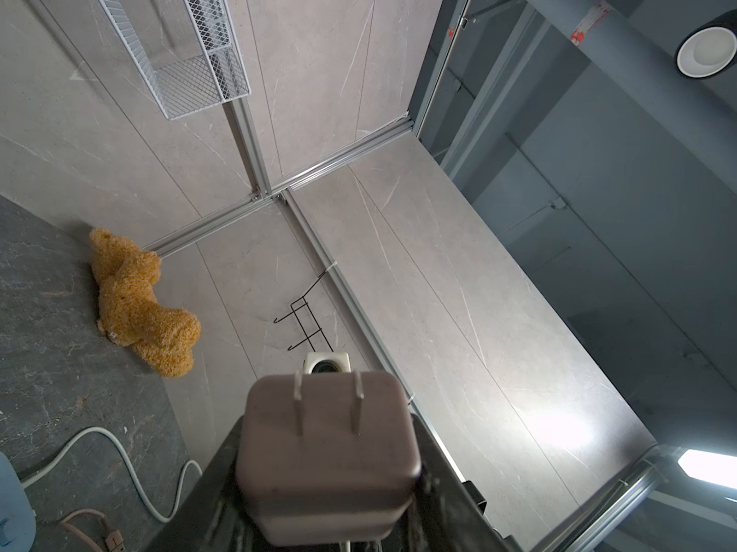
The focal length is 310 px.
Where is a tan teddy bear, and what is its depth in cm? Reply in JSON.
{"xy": [160, 330], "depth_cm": 52.9}
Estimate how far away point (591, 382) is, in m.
0.75
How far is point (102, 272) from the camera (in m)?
0.61
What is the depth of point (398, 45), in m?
0.72
